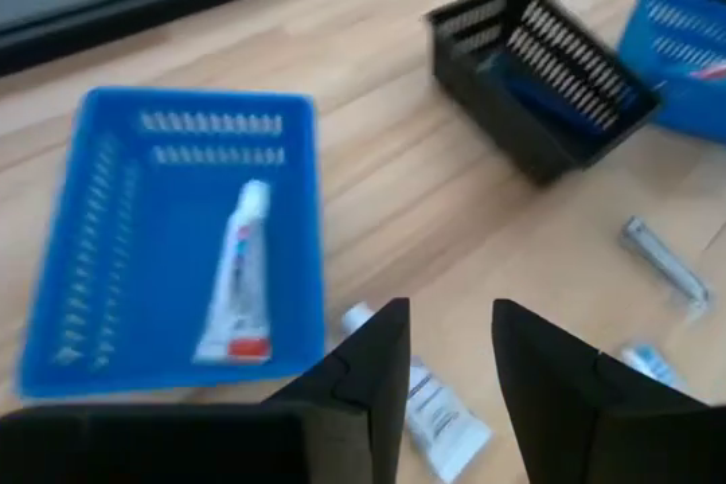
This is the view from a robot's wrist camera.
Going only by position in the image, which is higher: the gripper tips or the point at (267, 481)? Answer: the gripper tips
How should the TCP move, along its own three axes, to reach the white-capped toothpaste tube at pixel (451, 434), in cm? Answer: right by 0.9, down by 11.4 and forward by 8.2
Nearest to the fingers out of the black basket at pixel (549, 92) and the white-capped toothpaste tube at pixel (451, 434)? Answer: white-capped toothpaste tube
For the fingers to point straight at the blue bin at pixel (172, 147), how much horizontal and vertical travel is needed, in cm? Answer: left by 15.4 and up by 2.3
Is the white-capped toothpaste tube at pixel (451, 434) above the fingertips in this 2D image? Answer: no
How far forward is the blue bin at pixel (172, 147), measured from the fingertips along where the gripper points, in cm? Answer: 16.5
